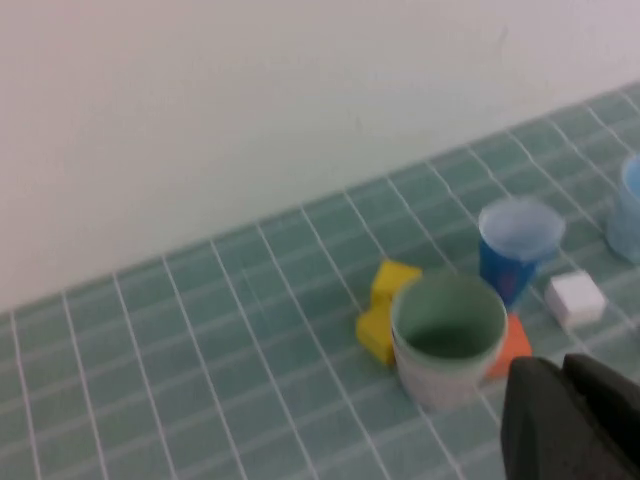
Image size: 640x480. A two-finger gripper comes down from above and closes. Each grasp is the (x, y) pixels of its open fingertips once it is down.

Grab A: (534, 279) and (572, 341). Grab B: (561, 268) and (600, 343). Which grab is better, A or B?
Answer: B

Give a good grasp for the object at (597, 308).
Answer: [[554, 272], [591, 341]]

